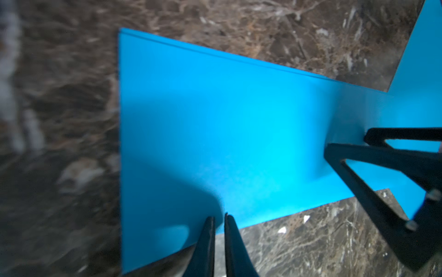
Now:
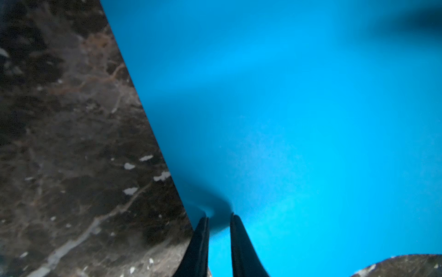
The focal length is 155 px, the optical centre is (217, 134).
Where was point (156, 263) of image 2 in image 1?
out of view
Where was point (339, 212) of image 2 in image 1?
out of view
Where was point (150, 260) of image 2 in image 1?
out of view
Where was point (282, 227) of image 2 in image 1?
out of view
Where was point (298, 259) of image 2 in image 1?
out of view
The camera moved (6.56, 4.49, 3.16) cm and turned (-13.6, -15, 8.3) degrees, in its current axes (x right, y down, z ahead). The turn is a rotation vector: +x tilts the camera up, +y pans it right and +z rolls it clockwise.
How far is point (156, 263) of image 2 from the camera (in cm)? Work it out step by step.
Same point in image 1: out of view, so can't triangulate
Depth by eye ~ 9.3 cm
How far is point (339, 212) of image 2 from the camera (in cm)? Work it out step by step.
Same point in image 1: out of view, so can't triangulate
Depth by eye ~ 10.5 cm
